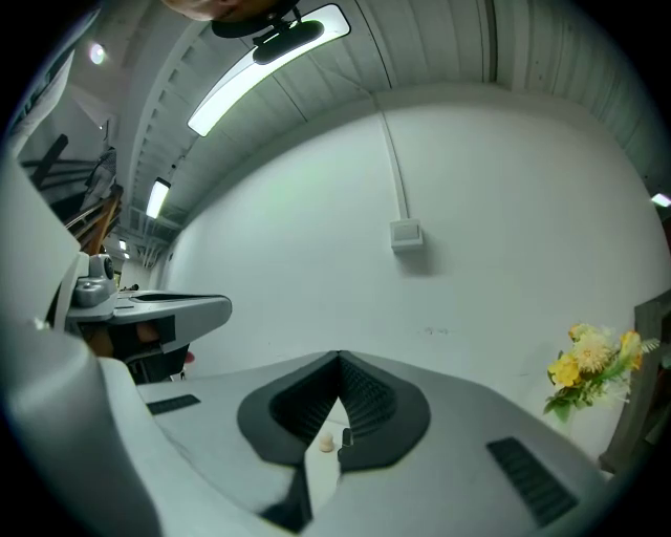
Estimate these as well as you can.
Q1. How far into the scene is the spot at x=311, y=319, counting from the camera? No need to be exact.
A1. approx. 506 mm

Q2. How far into the scene is the spot at x=290, y=341, counting from the camera? No need to be exact.
A2. approx. 524 mm

Q3. How far into the scene is the spot at x=431, y=188, counting from the camera? No need to be exact.
A3. approx. 420 mm

Q4. How far into the scene is the spot at x=433, y=296, counting from the camera? No need to be exact.
A4. approx. 362 mm

Q5. How far into the scene is the spot at x=437, y=321, counting from the camera? No need to be exact.
A5. approx. 344 mm

Q6. How far into the scene is the spot at x=429, y=142, counting from the camera? No need to be exact.
A6. approx. 452 mm

